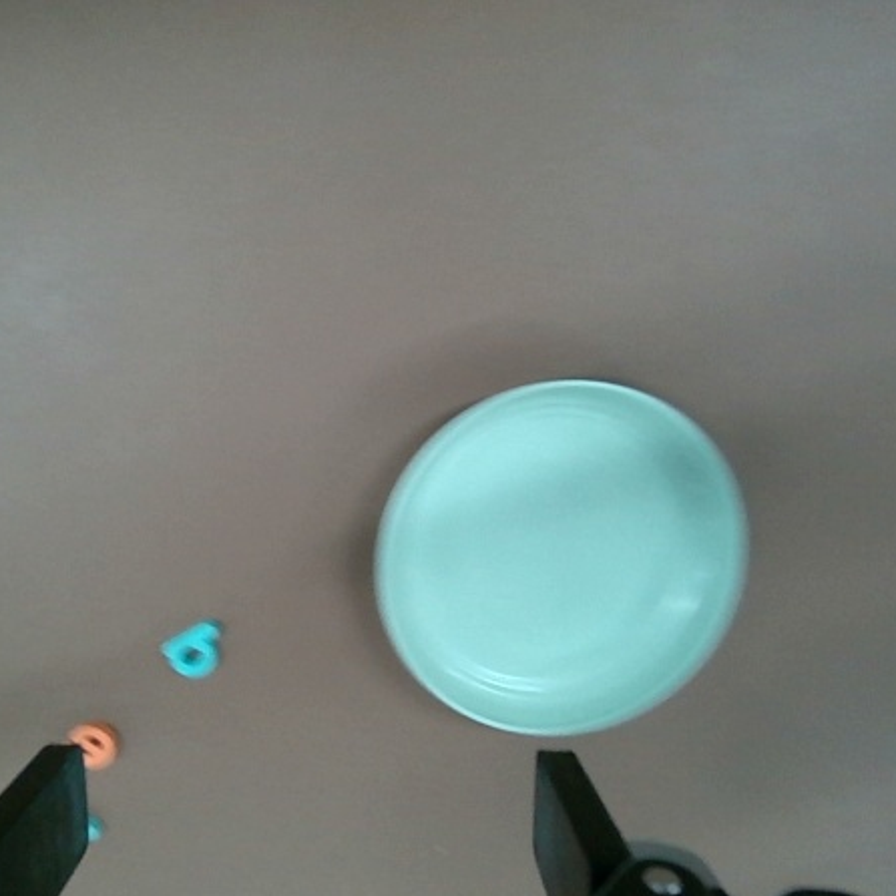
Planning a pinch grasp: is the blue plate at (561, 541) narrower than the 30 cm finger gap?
yes

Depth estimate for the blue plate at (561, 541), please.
I'd say 17.0 in.

